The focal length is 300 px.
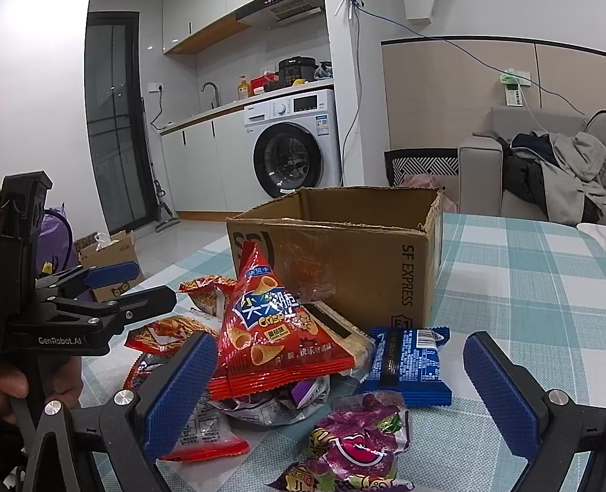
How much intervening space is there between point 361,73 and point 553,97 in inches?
58.52

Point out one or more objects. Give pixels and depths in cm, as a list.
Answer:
- purple candy bag [355,445]: 12.4 cm
- blue biscuit packet [409,361]: 20.3 cm
- open SF cardboard box [341,255]: 25.5 cm

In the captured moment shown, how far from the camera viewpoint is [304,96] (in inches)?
65.90

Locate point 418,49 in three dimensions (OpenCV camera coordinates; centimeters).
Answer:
(86.1, -157.1, 185.8)

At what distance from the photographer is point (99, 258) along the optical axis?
4.455 feet

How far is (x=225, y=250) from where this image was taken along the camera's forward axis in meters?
0.55

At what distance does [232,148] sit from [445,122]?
1.67 m

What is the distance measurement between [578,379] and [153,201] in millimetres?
3223

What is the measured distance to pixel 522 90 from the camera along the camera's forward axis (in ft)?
5.07

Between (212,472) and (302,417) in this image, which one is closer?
(212,472)

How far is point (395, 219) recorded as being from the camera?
384 mm

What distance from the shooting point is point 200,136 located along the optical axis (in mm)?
2356

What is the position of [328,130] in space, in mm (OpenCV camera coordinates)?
(136, -688, 1683)

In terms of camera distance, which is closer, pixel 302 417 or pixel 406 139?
pixel 302 417

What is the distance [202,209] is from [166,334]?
8.715ft

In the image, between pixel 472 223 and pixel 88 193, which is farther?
pixel 88 193

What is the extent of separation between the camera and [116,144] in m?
2.33

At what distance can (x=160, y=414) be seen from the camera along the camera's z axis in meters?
0.07
